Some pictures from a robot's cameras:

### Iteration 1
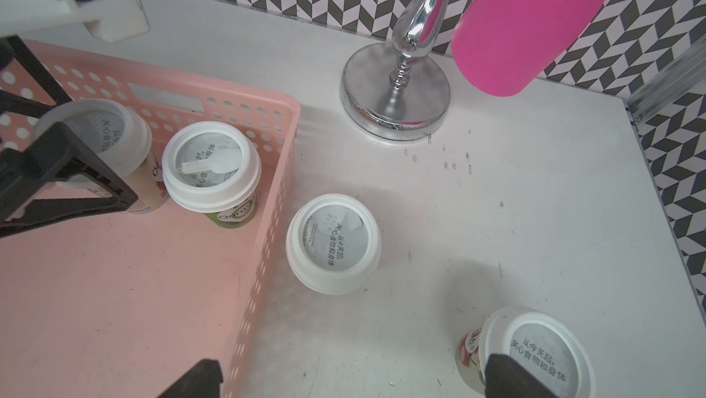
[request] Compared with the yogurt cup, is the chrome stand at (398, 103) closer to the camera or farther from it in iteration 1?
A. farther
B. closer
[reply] A

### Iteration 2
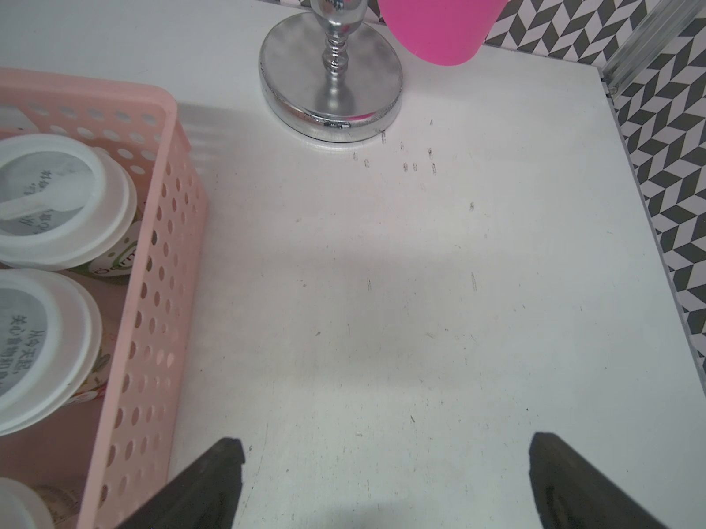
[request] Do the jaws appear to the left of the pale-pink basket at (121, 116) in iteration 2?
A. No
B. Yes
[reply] A
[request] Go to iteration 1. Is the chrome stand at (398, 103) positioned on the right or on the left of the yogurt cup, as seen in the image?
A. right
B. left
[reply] A
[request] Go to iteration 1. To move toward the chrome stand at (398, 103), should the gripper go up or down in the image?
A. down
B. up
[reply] B
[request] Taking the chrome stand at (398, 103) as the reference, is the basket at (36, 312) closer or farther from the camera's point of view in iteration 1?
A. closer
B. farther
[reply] A
